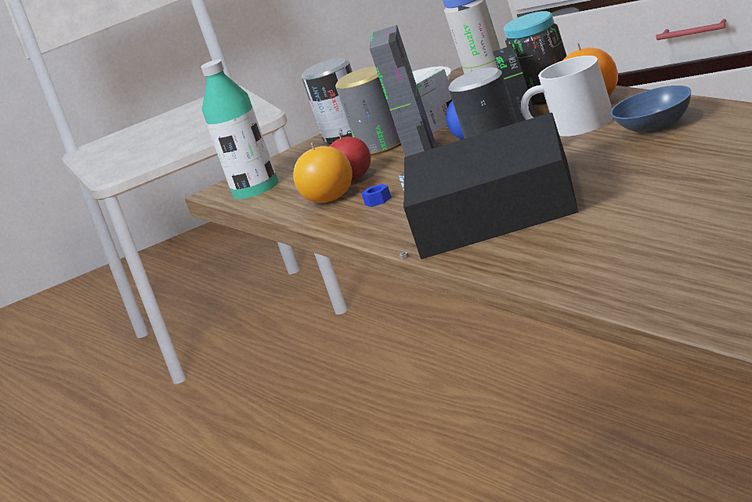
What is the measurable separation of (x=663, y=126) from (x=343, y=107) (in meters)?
0.523

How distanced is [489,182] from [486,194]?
15 millimetres

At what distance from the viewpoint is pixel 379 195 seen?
2895 mm

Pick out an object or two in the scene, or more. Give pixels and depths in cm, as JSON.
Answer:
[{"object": "mug", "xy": [573, 96], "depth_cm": 288.8}, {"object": "can", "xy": [327, 97], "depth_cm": 320.7}]

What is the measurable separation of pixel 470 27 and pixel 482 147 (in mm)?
520

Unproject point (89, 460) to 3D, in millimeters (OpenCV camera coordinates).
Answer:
(-574, 420, 4406)

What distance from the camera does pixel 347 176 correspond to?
9.707 ft

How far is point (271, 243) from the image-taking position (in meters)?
5.350

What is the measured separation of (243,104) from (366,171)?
7.91 inches

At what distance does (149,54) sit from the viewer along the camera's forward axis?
5541 mm

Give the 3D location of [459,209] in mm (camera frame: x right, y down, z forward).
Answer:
(100, -50, 2624)

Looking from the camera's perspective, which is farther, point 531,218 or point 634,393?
point 634,393

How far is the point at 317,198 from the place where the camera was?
9.706ft

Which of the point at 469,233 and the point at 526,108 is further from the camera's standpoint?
the point at 526,108

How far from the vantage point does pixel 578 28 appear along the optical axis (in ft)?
13.626

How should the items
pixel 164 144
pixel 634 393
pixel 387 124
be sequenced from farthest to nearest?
pixel 164 144
pixel 634 393
pixel 387 124

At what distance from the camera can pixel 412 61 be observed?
18.898 feet

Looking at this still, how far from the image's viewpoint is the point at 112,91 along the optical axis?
5.533 m
